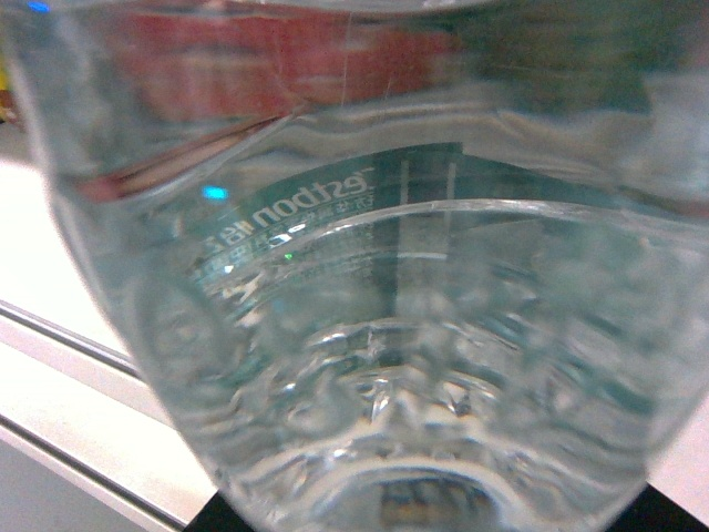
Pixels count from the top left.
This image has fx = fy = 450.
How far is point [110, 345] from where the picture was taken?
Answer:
237mm
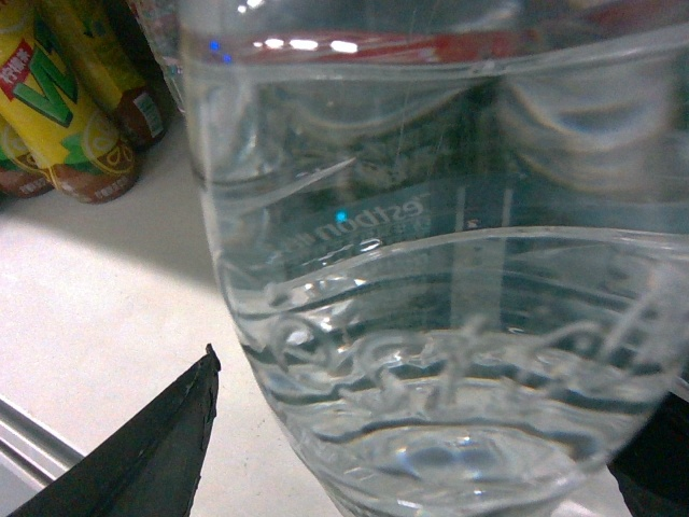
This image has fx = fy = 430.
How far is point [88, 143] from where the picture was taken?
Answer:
310mm
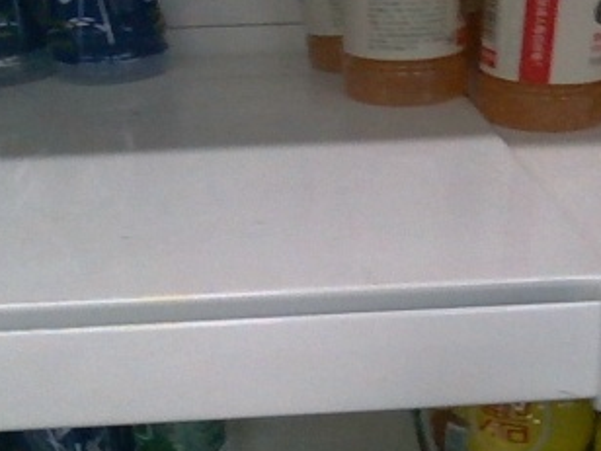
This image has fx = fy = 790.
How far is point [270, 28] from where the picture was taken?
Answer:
519mm
